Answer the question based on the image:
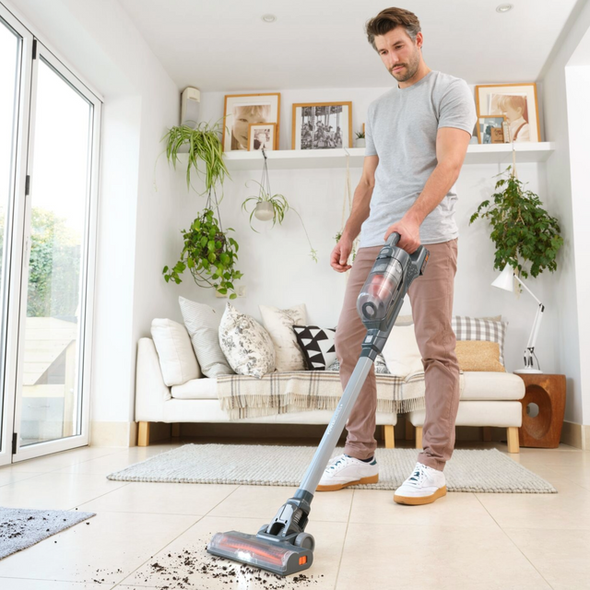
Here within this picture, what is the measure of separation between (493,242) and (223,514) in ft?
9.69

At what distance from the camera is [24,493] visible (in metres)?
1.85

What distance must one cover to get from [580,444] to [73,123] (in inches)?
127

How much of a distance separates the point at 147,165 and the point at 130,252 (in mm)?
564

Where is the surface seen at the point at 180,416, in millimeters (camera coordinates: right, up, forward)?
(-604, -638, 3078)

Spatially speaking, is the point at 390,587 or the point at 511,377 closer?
the point at 390,587

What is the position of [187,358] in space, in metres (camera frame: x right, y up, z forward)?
(-0.58, -0.34, 3.16)

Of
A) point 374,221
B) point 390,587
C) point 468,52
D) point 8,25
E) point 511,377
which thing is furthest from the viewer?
point 468,52

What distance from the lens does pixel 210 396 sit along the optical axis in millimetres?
3061

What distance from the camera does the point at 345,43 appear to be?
3.52m

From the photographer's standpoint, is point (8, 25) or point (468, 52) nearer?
point (8, 25)

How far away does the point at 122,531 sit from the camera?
141 cm

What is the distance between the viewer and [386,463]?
2.43 m

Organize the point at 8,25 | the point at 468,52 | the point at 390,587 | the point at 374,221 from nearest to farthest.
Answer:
the point at 390,587 → the point at 374,221 → the point at 8,25 → the point at 468,52

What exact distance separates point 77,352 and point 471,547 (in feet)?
7.80

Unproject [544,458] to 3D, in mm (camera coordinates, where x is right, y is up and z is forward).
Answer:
(1190, -781, 2791)

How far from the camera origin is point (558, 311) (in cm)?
366

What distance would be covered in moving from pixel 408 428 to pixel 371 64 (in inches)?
91.0

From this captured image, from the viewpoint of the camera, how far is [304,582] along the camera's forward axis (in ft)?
3.59

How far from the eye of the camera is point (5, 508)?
5.31 ft

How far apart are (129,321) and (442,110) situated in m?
2.07

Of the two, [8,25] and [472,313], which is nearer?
[8,25]

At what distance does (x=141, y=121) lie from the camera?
11.1ft
